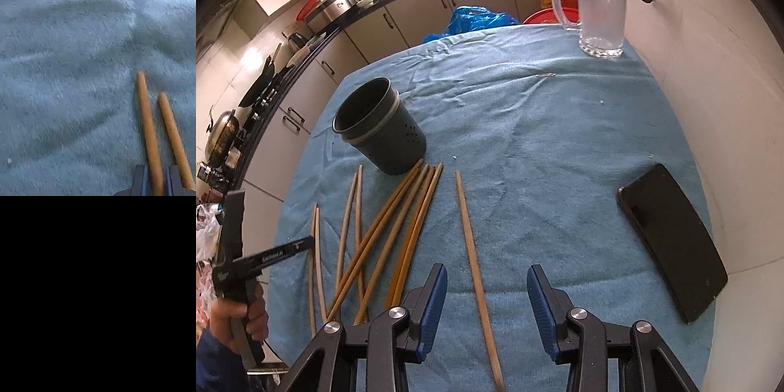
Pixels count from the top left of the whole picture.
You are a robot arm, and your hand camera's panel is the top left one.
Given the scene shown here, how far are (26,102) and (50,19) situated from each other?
6.2cm

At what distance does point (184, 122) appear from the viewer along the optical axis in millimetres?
129

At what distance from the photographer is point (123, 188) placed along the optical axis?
0.395 feet

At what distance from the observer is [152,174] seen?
121 millimetres

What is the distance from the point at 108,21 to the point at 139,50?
0.103ft

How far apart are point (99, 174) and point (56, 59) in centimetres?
7.6

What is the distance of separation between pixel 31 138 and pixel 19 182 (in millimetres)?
28

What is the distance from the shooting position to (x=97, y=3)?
0.160m

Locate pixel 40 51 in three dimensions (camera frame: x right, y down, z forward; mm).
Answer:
(-40, -31, 149)

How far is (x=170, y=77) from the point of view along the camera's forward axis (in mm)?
139

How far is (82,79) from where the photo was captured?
0.141 meters

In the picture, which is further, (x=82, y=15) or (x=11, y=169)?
(x=82, y=15)

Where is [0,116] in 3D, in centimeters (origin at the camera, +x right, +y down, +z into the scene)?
(-6.4, 1.0, 13.7)

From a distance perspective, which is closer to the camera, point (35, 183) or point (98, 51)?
point (35, 183)

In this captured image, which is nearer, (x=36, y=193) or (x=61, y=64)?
(x=36, y=193)

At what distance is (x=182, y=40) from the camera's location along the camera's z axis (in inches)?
5.78

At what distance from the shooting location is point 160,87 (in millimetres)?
137
